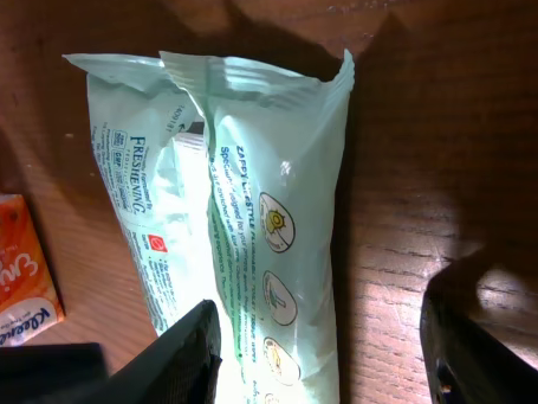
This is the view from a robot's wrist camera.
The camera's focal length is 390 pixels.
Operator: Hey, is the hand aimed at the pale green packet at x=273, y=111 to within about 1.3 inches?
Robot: no
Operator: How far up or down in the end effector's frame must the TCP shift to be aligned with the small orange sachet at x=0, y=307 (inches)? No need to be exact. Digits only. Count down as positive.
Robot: 2
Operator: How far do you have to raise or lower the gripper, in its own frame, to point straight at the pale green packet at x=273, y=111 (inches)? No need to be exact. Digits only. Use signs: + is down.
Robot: -2
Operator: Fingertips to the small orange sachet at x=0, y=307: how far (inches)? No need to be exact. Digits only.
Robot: 7
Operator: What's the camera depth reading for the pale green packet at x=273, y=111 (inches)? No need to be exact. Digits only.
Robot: 3
